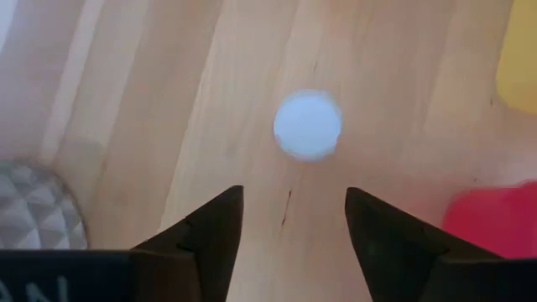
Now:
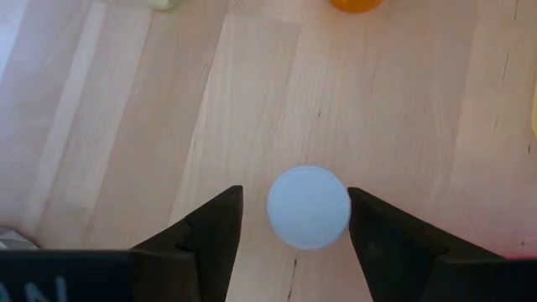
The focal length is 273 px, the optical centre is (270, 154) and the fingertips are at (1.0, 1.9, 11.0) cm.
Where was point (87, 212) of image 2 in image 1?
[102, 146]
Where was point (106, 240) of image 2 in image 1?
[120, 174]
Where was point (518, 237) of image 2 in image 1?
[472, 176]
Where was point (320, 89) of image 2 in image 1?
[317, 44]
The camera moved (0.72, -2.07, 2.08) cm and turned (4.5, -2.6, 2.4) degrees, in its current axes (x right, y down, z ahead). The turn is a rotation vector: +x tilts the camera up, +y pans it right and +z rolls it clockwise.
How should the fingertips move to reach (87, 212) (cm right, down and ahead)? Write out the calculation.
Same point in image 1: (102, 146)
Lens distortion: small
With the camera's turn undone = (102, 146) rotated by (-4.5, 2.6, -2.4) degrees = (119, 174)
Shift in y = 174 - 212 = -38 px
Pixels from centre = 174 - 154 = 20 px
Depth = (focal length · move down - pixels from centre · move ahead) / shift = (273 · (-2.07) - 20 · 2.08) / (-38) = (-565.11 - 41.6) / (-38) = -606.71 / (-38) = 16.0 cm
Right of the camera ≈ -10.9 cm
Down from the camera ≈ 3.5 cm
From the fingertips = (right, down, depth) - fingertips = (-10.9, 3.5, 16.0) - (1.0, 1.9, 11.0) = (-11.9, 1.6, 5.0) cm
Between the fingers? no
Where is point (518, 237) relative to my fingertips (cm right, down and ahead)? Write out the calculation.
Same point in image 1: (472, 176)
Lens distortion: small
With the camera's turn undone = (472, 176) rotated by (-4.5, 2.6, -2.4) degrees = (495, 190)
Shift in y = 190 - 237 = -47 px
Pixels from centre = 190 - 154 = 36 px
Depth = (focal length · move down - pixels from centre · move ahead) / shift = (273 · (-2.07) - 36 · 2.08) / (-47) = (-565.11 - 74.88) / (-47) = -639.99 / (-47) = 13.6 cm
Right of the camera ≈ 12.5 cm
Down from the camera ≈ 4.2 cm
From the fingertips = (right, down, depth) - fingertips = (12.5, 4.2, 13.6) - (1.0, 1.9, 11.0) = (11.5, 2.3, 2.6) cm
Between the fingers? no
